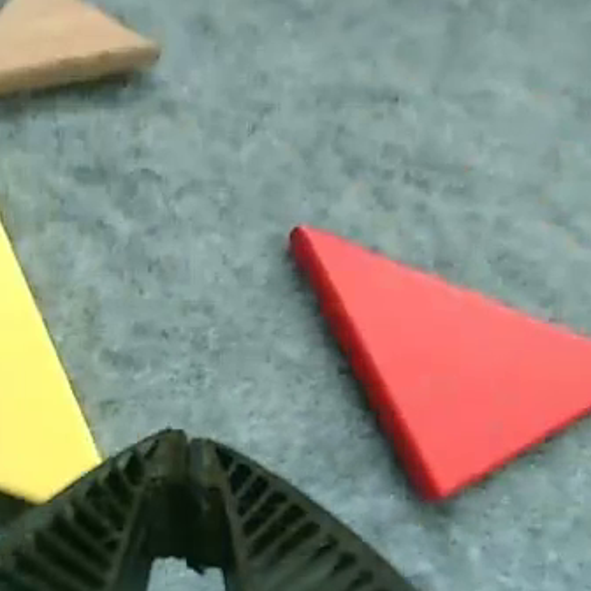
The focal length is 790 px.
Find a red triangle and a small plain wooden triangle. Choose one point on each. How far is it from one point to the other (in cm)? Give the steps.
Red triangle: pixel (470, 380), depth ≈ 17.7 cm
Small plain wooden triangle: pixel (48, 39), depth ≈ 17.5 cm
Offset across the image ≈ 12.0 cm
Depth offset = 17.7 − 17.5 = 0.2 cm
Total distance = √(offset across the image² + depth offset²) = √(12.0² + 0.2²) = 12.0 cm
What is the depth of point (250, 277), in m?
0.182
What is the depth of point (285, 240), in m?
0.187
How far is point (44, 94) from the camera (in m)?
0.182
